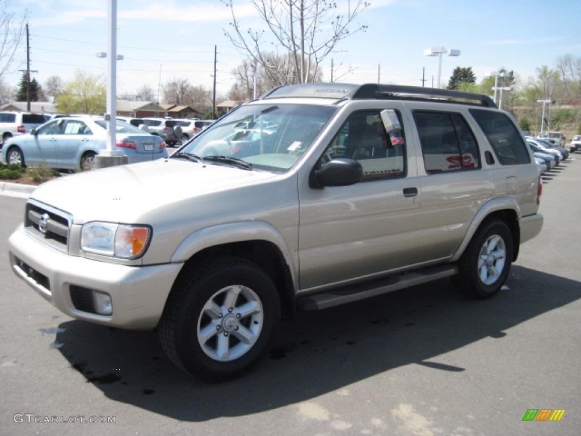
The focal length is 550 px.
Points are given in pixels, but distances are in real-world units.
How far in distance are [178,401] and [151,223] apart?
1.13 meters

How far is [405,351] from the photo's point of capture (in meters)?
4.34

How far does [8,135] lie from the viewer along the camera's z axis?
22859 mm

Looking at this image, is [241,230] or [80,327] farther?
[80,327]

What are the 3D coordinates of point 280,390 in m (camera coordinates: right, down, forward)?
(-0.07, 1.14, 3.62)

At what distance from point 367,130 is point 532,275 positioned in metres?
3.60

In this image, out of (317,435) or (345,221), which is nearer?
(317,435)

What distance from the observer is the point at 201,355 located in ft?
11.6

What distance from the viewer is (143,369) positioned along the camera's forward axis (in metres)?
3.87

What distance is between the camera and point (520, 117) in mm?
75812

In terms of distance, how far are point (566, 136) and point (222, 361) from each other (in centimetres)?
8461

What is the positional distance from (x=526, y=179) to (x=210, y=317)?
155 inches

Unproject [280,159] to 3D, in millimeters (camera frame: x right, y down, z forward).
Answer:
(-75, -437, 4141)

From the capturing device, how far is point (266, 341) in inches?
152

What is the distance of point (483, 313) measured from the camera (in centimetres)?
532

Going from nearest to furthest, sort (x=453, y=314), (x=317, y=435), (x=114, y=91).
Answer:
(x=317, y=435), (x=453, y=314), (x=114, y=91)

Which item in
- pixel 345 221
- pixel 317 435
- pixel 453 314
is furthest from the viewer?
pixel 453 314

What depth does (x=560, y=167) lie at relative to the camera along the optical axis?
3144 centimetres

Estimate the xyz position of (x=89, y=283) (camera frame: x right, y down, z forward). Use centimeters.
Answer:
(-118, 39, 325)

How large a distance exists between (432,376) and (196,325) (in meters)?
1.72

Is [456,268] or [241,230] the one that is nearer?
[241,230]

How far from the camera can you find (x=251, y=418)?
3.28 m

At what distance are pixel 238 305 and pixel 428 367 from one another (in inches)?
58.4
